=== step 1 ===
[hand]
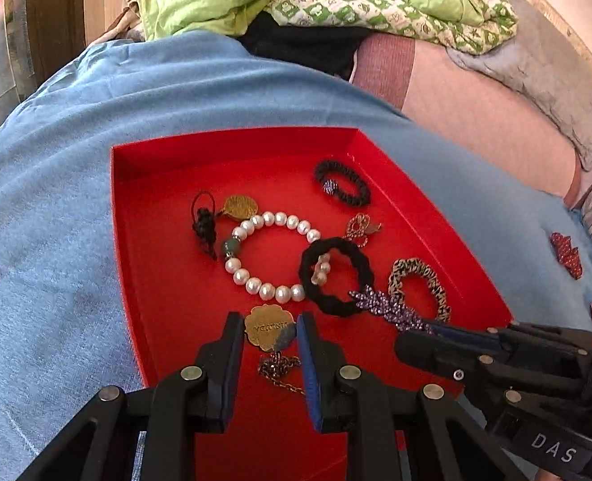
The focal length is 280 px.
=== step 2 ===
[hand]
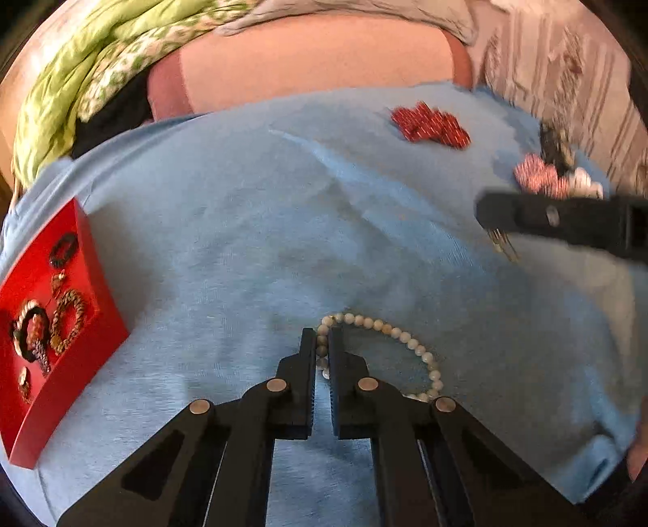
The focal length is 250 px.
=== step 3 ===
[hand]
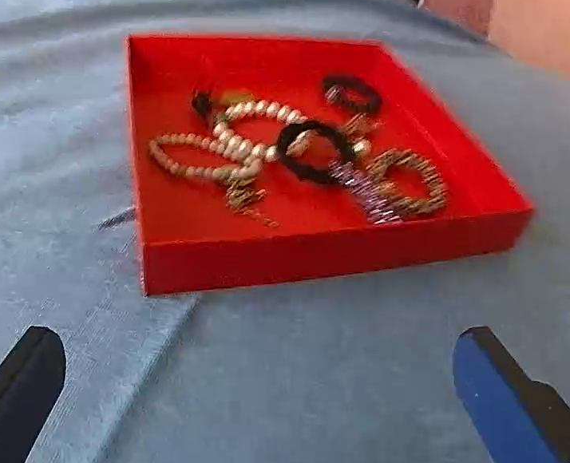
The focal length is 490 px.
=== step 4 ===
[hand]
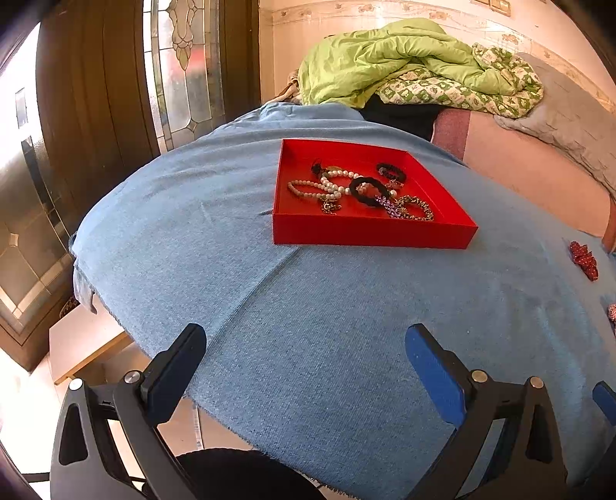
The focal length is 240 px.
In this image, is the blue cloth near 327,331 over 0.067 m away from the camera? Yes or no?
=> yes
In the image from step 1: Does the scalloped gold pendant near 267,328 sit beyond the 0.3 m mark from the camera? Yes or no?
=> no
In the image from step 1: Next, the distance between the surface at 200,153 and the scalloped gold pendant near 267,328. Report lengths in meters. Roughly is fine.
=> I get 0.15 m.
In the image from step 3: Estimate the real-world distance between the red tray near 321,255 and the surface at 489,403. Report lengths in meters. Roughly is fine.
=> Looks like 0.16 m.
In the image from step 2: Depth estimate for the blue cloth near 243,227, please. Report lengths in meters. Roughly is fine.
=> 0.18 m.
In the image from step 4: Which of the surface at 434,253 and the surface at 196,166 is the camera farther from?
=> It would be the surface at 196,166.
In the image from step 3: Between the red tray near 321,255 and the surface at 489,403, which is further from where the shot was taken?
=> Probably the red tray near 321,255.
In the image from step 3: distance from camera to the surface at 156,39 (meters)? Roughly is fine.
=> I'd estimate 0.37 m.
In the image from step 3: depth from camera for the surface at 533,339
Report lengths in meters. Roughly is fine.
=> Close to 0.24 m.
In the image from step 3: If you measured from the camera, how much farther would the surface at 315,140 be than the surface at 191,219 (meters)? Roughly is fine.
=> Around 0.07 m deeper.
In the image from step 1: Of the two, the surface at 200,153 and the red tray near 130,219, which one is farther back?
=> The surface at 200,153 lies farther out.
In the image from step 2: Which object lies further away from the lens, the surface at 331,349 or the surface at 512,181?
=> The surface at 512,181 lies farther out.
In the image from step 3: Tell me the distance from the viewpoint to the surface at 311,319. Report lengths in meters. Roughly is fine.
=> 0.24 m or so.
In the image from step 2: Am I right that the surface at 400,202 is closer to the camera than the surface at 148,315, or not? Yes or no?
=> no
